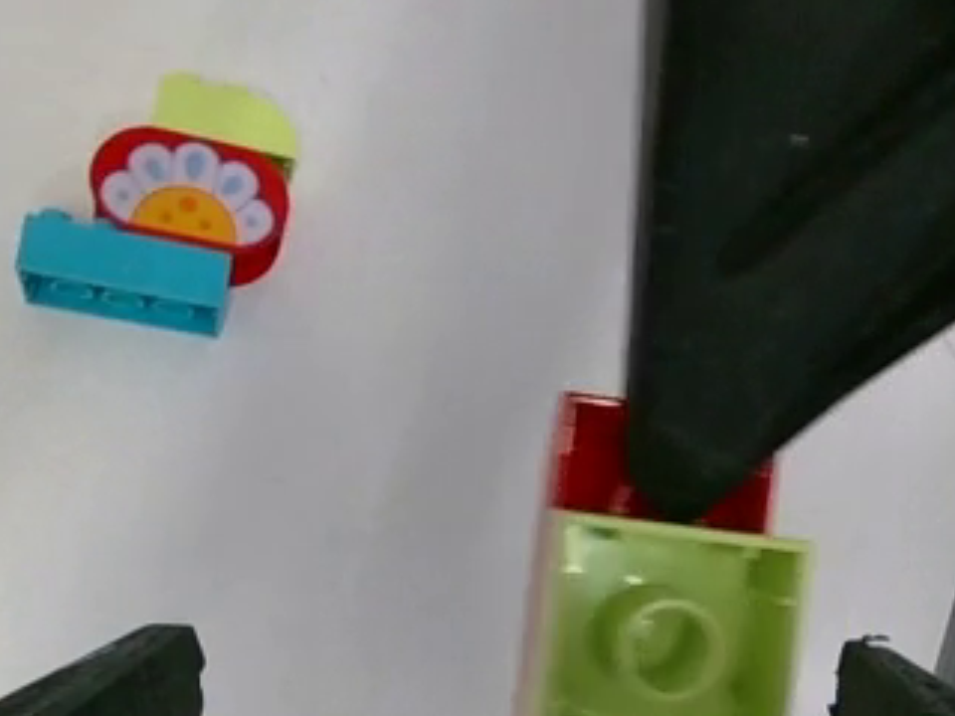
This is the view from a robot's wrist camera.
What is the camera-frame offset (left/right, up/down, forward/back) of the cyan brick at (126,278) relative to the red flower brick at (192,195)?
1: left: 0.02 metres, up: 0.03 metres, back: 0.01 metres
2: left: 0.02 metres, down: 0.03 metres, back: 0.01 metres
2
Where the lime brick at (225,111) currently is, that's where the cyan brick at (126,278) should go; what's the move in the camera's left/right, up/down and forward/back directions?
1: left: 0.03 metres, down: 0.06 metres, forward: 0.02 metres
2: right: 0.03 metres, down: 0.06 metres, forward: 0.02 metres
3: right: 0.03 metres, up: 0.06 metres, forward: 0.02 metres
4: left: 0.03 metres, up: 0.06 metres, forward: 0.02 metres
3
